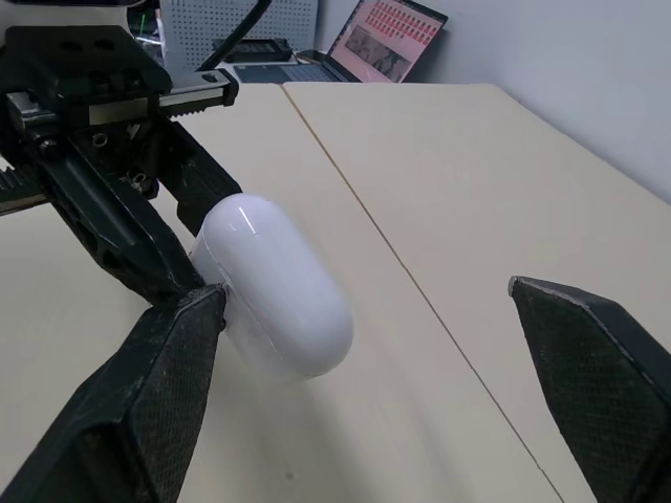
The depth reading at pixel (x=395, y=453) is 0.229 m.
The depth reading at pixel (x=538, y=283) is 0.091 m.
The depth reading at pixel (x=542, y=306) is 0.087 m.
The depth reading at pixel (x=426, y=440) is 0.237 m.
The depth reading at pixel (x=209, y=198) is 0.153 m.
